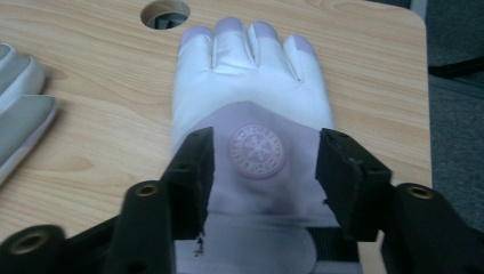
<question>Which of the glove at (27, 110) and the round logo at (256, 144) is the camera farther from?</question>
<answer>the glove</answer>
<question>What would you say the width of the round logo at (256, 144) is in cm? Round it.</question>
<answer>approx. 3 centimeters</answer>
